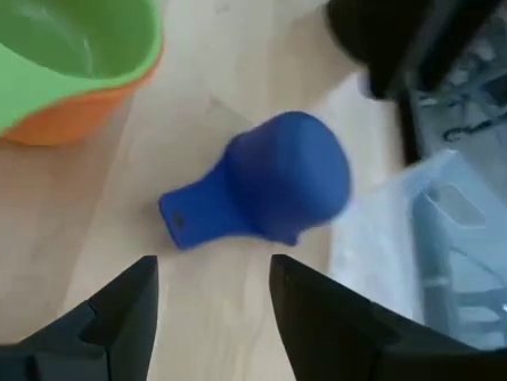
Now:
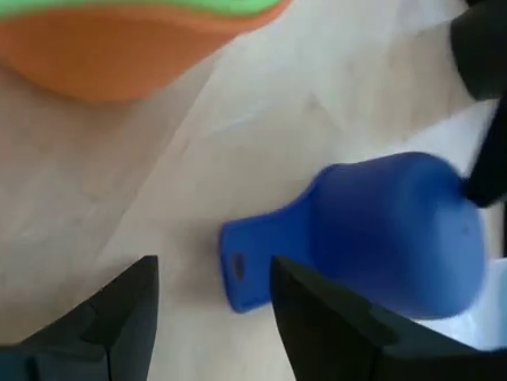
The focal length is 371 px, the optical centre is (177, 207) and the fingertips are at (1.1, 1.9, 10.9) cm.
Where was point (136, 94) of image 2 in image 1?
[83, 133]
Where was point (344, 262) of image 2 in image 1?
[255, 206]
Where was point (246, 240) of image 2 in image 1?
[180, 204]
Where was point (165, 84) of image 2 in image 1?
[101, 123]
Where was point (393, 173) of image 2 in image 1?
[273, 131]
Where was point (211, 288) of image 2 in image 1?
[162, 241]
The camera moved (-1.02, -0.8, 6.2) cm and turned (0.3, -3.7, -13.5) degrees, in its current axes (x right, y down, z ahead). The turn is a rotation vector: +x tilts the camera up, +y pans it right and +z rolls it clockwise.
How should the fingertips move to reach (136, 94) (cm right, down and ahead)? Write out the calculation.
Same point in image 1: (83, 133)
Lens distortion: small
With the camera's turn undone = (83, 133) rotated by (-0.3, 3.7, 13.5) degrees = (127, 119)
Parallax in y = 119 - 94 = 25 px
Pixels from centre = 119 - 207 = -88 px
Depth = (focal length * move down - pixels from centre * move ahead) / parallax = (371 * (-0.8) - (-88) * 6.2) / 25 = (-296.8 - (-545.6)) / 25 = 248.8 / 25 = 10.0 cm
Right of the camera = (x - centre x) * depth / focal length = (136 - 177) * 10.0 / 371 = -1.1 cm
Down from the camera = (y - centre y) * depth / focal length = (94 - 207) * 10.0 / 371 = -3.0 cm
Offset = (right, down, depth) - fingertips = (-1.1, -3.0, 10.0) - (1.1, 1.9, 10.9) = (-2.2, -4.9, -0.9) cm
Between the fingers? no
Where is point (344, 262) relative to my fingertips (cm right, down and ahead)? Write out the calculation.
Same point in image 1: (255, 206)
Lens distortion: small
With the camera's turn undone = (255, 206) rotated by (-0.3, 3.7, 13.5) degrees = (278, 229)
Parallax in x = 278 - 344 = -66 px
Pixels from centre = 278 - 177 = 101 px
Depth = (focal length * move right - pixels from centre * move ahead) / parallax = (371 * (-1.02) - 101 * 6.2) / (-66) = (-378.42 - 626.2) / (-66) = -1004.62 / (-66) = 15.2 cm
Right of the camera = (x - centre x) * depth / focal length = (344 - 177) * 15.2 / 371 = 6.8 cm
Down from the camera = (y - centre y) * depth / focal length = (262 - 207) * 15.2 / 371 = 2.3 cm
Offset = (right, down, depth) - fingertips = (6.8, 2.3, 15.2) - (1.1, 1.9, 10.9) = (5.7, 0.4, 4.3) cm
Between the fingers? no
